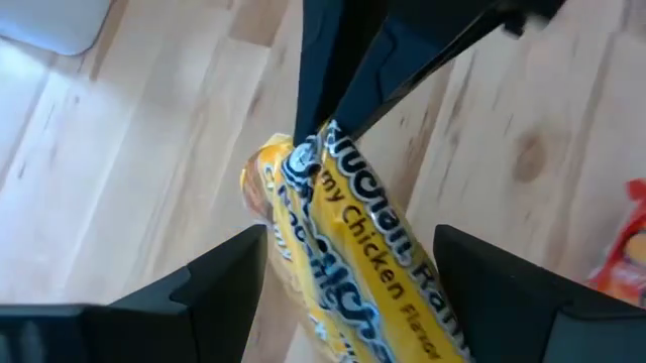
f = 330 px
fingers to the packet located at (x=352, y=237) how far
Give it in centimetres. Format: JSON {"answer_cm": 1.7}
